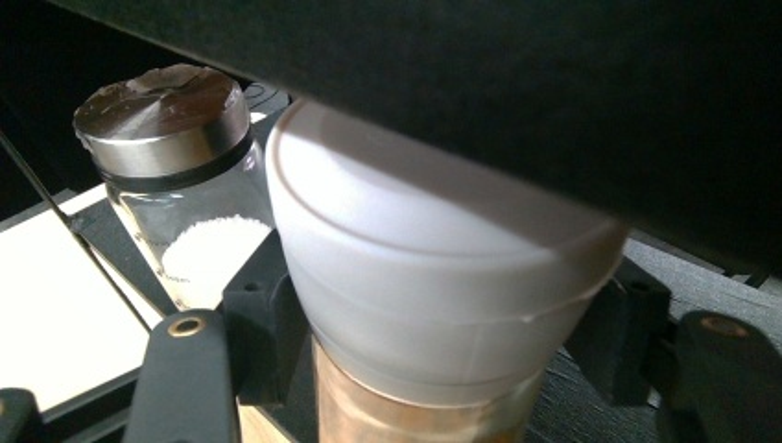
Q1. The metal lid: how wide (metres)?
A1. 0.05

